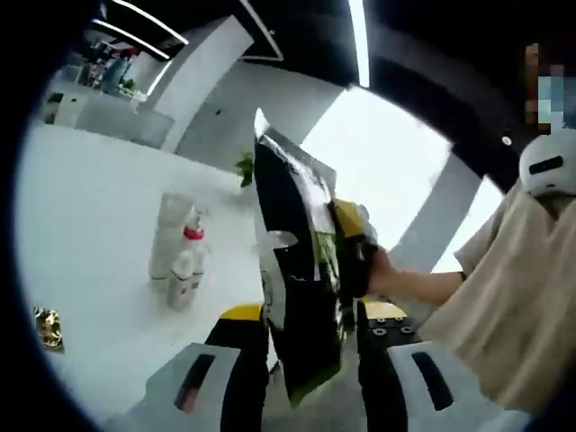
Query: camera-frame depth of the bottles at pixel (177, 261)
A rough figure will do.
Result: 0.2 metres.
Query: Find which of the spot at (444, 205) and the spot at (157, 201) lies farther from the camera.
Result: The spot at (444, 205).
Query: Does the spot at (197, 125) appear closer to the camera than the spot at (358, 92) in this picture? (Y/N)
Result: N.
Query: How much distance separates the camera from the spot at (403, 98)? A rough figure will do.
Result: 2.0 metres.
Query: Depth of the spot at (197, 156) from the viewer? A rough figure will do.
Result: 2.7 metres.
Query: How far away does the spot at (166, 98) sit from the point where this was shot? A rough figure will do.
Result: 1.5 metres.
